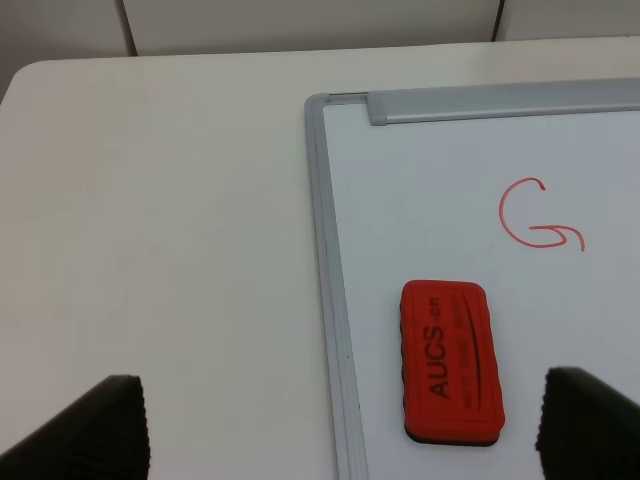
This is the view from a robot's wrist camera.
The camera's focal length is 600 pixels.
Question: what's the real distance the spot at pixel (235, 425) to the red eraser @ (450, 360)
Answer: 13.8 centimeters

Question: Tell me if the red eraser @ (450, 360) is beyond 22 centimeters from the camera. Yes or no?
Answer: Yes

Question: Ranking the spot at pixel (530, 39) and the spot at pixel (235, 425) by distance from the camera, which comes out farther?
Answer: The spot at pixel (530, 39)

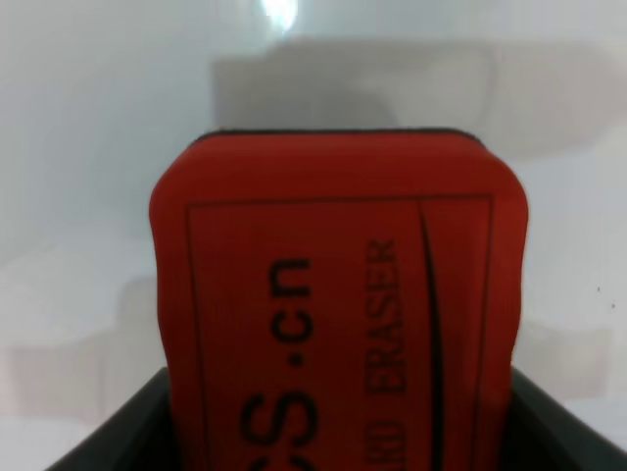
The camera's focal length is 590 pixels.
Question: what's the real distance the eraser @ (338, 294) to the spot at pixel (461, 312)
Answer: 2.0 centimeters

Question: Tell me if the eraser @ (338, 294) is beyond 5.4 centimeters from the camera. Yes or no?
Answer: Yes

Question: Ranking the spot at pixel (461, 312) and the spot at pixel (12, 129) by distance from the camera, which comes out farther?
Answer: The spot at pixel (12, 129)

